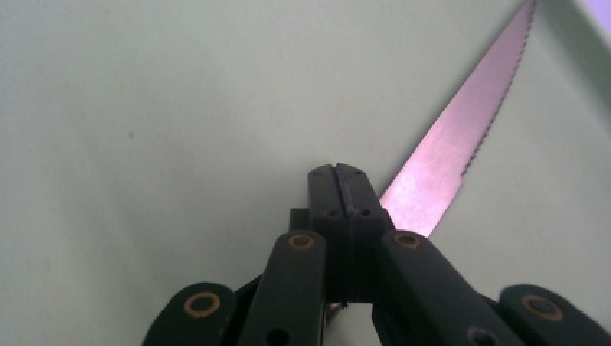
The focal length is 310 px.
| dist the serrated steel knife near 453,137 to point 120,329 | 13.6 cm |
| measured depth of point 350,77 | 11.7 cm |
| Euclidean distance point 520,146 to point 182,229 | 12.5 cm |
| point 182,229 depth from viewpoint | 11.3 cm |
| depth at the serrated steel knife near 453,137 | 11.2 cm |
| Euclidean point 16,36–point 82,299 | 10.6 cm |
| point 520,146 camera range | 11.1 cm |
